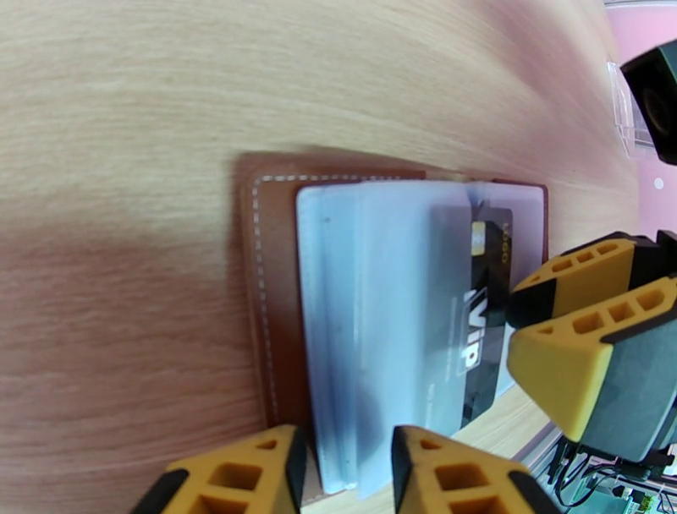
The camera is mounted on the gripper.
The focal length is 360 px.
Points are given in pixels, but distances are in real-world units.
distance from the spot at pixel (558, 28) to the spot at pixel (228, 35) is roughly 0.267 m
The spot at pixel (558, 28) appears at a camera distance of 0.189 m.
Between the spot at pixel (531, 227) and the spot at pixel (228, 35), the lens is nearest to the spot at pixel (228, 35).
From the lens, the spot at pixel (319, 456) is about 0.094 m away.
